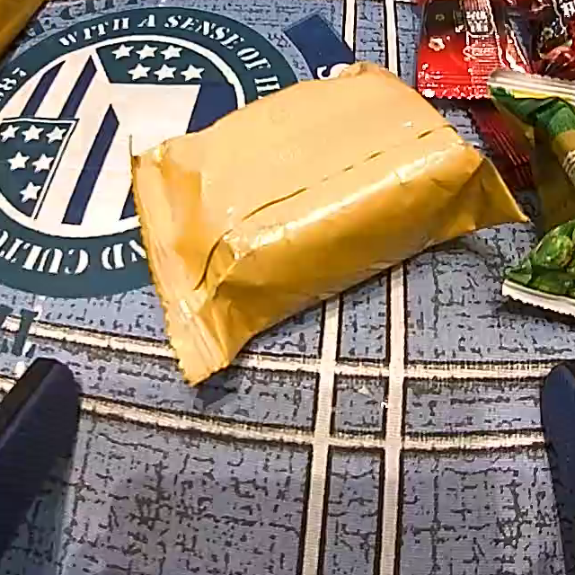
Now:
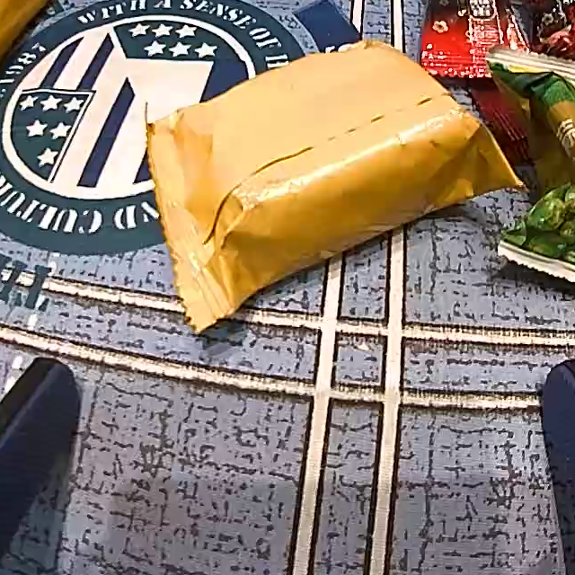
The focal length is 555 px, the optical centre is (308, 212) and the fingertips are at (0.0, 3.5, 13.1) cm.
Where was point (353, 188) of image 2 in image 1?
[351, 231]
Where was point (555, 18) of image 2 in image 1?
[556, 32]
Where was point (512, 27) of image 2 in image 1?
[511, 42]
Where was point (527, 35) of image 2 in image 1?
[527, 50]
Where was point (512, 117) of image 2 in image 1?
[514, 140]
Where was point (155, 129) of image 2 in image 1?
[141, 163]
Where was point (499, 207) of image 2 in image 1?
[501, 238]
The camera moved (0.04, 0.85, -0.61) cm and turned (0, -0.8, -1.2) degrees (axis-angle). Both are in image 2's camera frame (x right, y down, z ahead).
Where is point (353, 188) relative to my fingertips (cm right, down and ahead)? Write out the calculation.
Match in image 1: (351, 231)
Lens distortion: small
Without the rotation = (351, 231) rotated by (0, 0.8, 1.2) degrees = (358, 232)
Disparity in y = 232 - 188 = 44 px
Pixels from centre = 232 - 212 = 20 px
Depth = (focal length * move down - pixels from centre * move ahead) / disparity = (555 * 0.85 - 20 * (-0.61)) / 44 = (471.75 - (-12.2)) / 44 = 483.95 / 44 = 11.0 cm
Right of the camera = (x - centre x) * depth / focal length = (353 - 308) * 11.0 / 555 = 0.9 cm
Down from the camera = (y - centre y) * depth / focal length = (188 - 212) * 11.0 / 555 = -0.5 cm
Offset = (right, down, depth) - fingertips = (0.9, -0.5, 11.0) - (0.0, 3.5, 13.1) = (0.9, -4.0, -2.1) cm
Between the fingers? no
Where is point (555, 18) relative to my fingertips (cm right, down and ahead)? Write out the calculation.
Match in image 1: (556, 32)
Lens distortion: too large to triangulate
Depth: about 16.9 cm
Right of the camera: about 8.5 cm
Down from the camera: about -6.7 cm
Offset = (right, down, depth) - fingertips = (8.5, -6.7, 16.9) - (0.0, 3.5, 13.1) = (8.5, -10.2, 3.8) cm
Between the fingers? no
